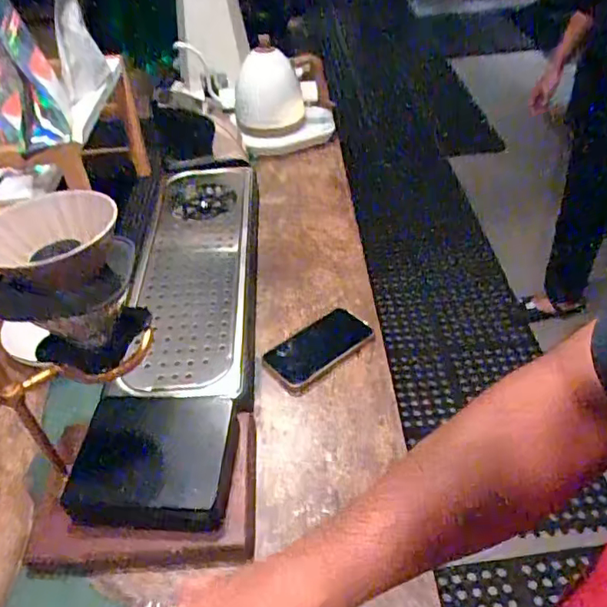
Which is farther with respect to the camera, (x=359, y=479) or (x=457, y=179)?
(x=457, y=179)

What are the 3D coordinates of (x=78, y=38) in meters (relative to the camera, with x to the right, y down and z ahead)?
(-0.309, -0.364, 0.771)

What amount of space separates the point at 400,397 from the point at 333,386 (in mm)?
388

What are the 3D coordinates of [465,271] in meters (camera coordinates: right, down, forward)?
(0.253, -0.050, 0.878)

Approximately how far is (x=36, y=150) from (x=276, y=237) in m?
0.368

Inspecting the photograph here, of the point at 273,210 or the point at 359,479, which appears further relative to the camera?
the point at 273,210

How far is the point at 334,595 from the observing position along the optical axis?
0.348 metres

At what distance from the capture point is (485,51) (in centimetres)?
45.1

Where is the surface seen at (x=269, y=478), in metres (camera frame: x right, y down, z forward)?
(-0.037, 0.187, 0.600)

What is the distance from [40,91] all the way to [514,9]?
534 millimetres

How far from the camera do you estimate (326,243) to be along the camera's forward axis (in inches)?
35.01

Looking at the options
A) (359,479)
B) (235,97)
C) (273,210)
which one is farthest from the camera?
(235,97)

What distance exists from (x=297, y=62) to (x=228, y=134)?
19.3cm

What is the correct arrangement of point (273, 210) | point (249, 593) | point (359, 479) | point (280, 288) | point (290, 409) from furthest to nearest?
point (273, 210) > point (280, 288) > point (290, 409) > point (359, 479) > point (249, 593)

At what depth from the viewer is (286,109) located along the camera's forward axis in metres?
1.158

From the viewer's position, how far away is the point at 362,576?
35.3 centimetres

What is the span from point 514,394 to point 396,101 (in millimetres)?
249

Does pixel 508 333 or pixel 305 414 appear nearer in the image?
pixel 305 414

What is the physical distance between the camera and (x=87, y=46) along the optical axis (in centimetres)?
79.1

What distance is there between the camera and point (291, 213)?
94.3 cm

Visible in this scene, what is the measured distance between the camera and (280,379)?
26.97 inches

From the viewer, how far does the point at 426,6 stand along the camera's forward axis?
12.25 inches

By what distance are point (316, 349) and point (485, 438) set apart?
14.56 inches
